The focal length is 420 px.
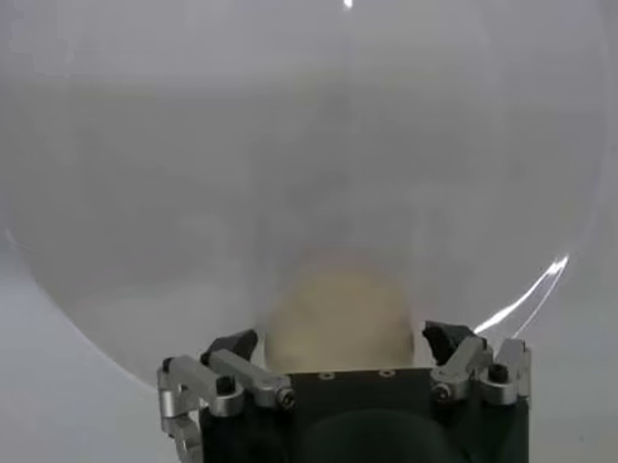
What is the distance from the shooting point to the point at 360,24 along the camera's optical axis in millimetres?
219

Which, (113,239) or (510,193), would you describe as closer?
(113,239)

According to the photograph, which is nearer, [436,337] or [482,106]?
[436,337]

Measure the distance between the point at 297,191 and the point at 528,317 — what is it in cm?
16.2

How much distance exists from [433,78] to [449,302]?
12.7 cm

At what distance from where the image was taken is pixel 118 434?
22.2 centimetres

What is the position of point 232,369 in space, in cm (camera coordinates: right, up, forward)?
(-3.0, -5.4, 16.2)

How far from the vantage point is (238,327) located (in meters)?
0.227

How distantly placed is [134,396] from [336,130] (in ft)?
0.588

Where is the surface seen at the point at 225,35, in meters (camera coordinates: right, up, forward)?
(-0.042, 0.098, 0.210)

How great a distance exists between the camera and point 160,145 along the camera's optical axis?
0.211m

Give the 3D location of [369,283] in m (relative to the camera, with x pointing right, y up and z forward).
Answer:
(0.034, -0.029, 0.231)

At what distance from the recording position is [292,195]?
222 millimetres

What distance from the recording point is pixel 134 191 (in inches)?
8.30

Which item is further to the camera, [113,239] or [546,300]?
[546,300]

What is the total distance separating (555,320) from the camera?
0.253 metres

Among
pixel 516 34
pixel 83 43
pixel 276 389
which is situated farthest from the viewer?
pixel 516 34

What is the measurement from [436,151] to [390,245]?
0.192ft

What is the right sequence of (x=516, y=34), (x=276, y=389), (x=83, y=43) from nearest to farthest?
(x=276, y=389)
(x=83, y=43)
(x=516, y=34)

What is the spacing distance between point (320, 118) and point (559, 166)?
0.146 m

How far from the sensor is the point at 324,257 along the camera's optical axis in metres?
0.227

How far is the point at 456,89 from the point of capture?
0.752 ft

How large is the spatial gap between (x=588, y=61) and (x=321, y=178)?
16.9cm
